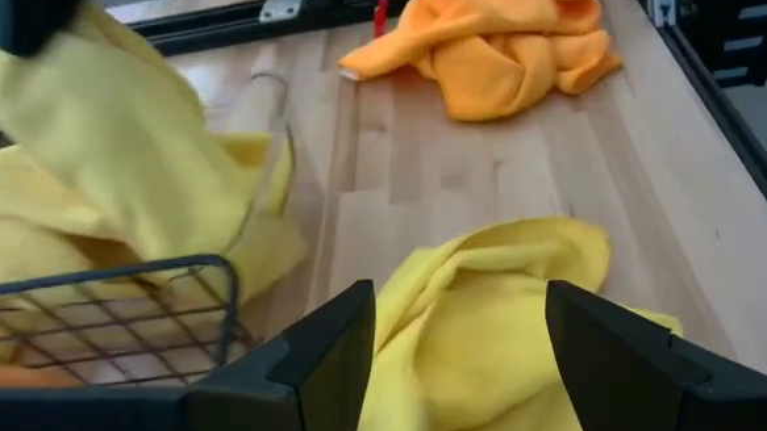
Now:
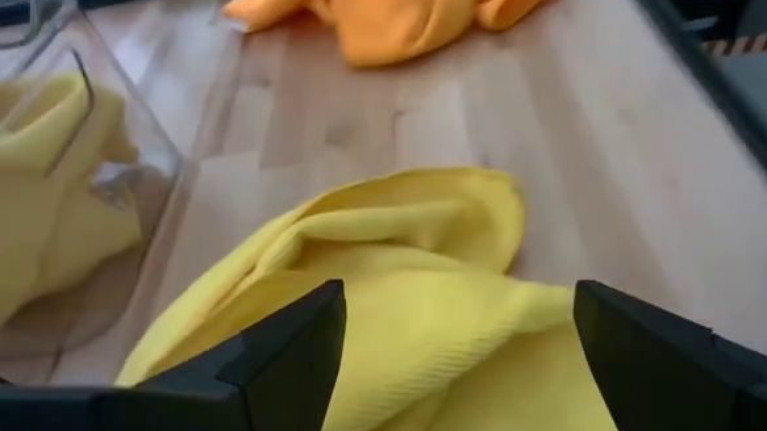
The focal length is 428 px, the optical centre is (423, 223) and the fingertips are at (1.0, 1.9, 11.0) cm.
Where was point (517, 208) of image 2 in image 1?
[604, 251]
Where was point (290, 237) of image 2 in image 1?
[450, 267]
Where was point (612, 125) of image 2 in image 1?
[669, 184]
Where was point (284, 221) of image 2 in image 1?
[440, 254]
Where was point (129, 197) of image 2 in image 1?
[297, 224]
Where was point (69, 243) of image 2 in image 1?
[275, 261]
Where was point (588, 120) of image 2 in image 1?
[650, 179]
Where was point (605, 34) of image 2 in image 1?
[661, 103]
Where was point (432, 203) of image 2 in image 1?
[542, 244]
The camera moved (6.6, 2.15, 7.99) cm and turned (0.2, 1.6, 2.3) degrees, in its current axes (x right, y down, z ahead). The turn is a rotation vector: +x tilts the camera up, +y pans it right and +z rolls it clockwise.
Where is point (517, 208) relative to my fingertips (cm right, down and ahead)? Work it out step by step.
Match in image 1: (604, 251)
Lens distortion: small
Corrected for the turn = (604, 251) rotated by (-0.2, -1.6, -2.3) degrees = (591, 245)
Disparity in x = 591 - 517 = 74 px
Pixels from centre = 591 - 423 = 168 px
Depth = (focal length * move right - pixels from centre * move ahead) / disparity = (428 * 6.6 - 168 * 7.99) / 74 = (2824.8 - 1342.32) / 74 = 1482.48 / 74 = 20.0 cm
Right of the camera = (x - centre x) * depth / focal length = (517 - 423) * 20.0 / 428 = 4.4 cm
Down from the camera = (y - centre y) * depth / focal length = (208 - 223) * 20.0 / 428 = -0.7 cm
Offset = (right, down, depth) - fingertips = (4.4, -0.7, 20.0) - (1.0, 1.9, 11.0) = (3.4, -2.6, 9.0) cm
Between the fingers? no
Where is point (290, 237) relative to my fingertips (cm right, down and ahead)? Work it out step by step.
Match in image 1: (450, 267)
Lens distortion: small
Corrected for the turn = (450, 267) rotated by (-0.2, -1.6, -2.3) degrees = (440, 268)
Disparity in x = 440 - 290 = 150 px
Pixels from centre = 440 - 423 = 17 px
Depth = (focal length * move right - pixels from centre * move ahead) / disparity = (428 * 6.6 - 17 * 7.99) / 150 = (2824.8 - 135.83) / 150 = 2688.97 / 150 = 17.9 cm
Right of the camera = (x - centre x) * depth / focal length = (290 - 423) * 17.9 / 428 = -5.6 cm
Down from the camera = (y - centre y) * depth / focal length = (237 - 223) * 17.9 / 428 = 0.6 cm
Offset = (right, down, depth) - fingertips = (-5.6, 0.6, 17.9) - (1.0, 1.9, 11.0) = (-6.6, -1.3, 6.9) cm
Between the fingers? no
